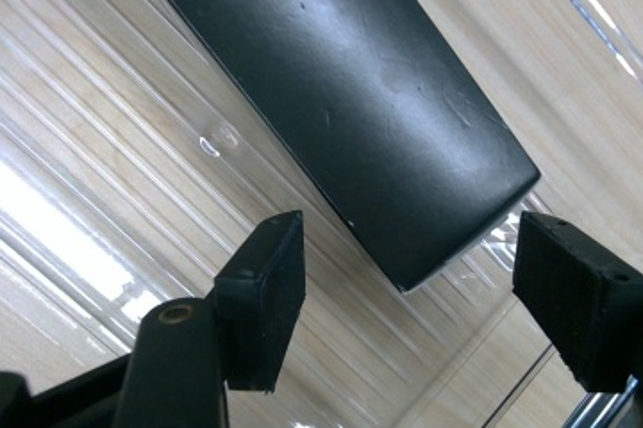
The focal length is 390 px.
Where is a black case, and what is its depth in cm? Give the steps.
Position in the image: (347, 70)
Edges: (288, 148), (436, 33)
Span in the image = sqrt((436 - 288)^2 + (148 - 33)^2) = 187 px
Real span ≈ 4.6 cm
Depth = focal length * real span / span in the image = 390 * 4.6 / 187 = 9.6 cm
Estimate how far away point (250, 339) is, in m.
0.069
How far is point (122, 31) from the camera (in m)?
0.136
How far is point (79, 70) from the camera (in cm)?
13.3
